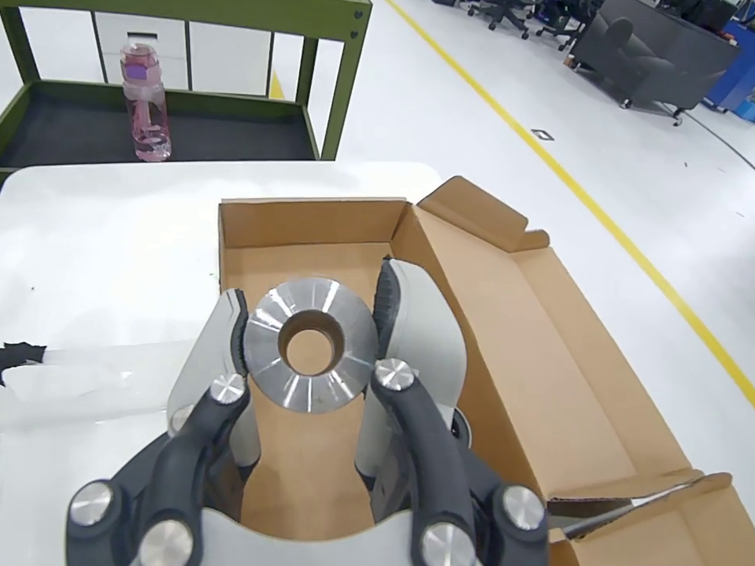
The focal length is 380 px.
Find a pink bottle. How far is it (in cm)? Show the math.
Position in the image: (145, 102)
Edge pixels: (127, 104), (165, 99)
Size in pixels = sqrt((165 - 127)**2 + (104 - 99)**2) = 38 px
True size ~ 7.6 cm
Distance = focal length * true size / size in pixels = 380 * 7.6 / 38 = 76.0 cm
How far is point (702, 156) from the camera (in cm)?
257.9
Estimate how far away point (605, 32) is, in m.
2.81
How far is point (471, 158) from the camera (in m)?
1.84
